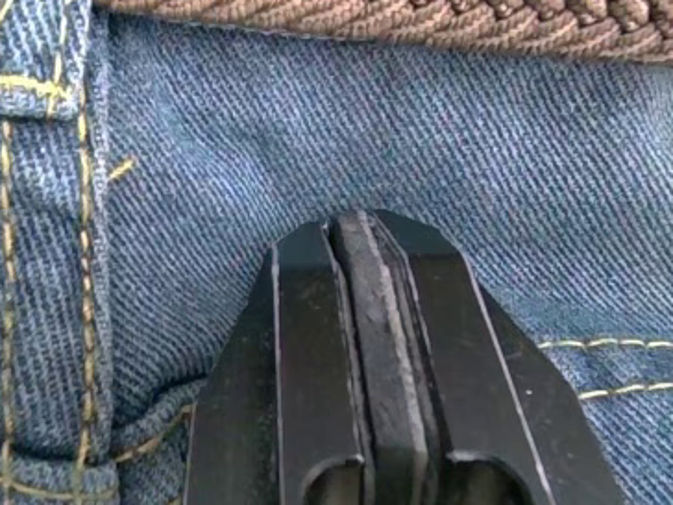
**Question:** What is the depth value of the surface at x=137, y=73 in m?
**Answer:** ~0.086 m

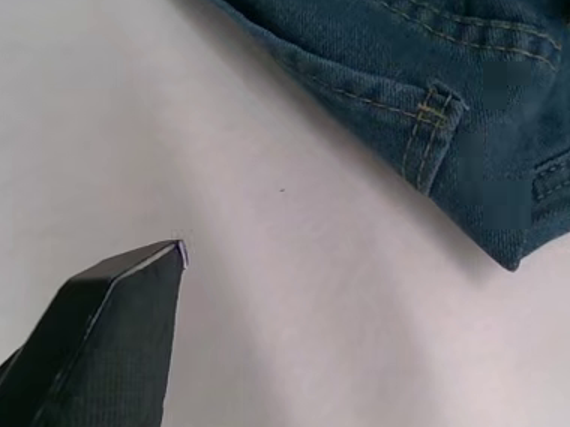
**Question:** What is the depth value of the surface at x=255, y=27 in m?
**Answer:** ~0.196 m

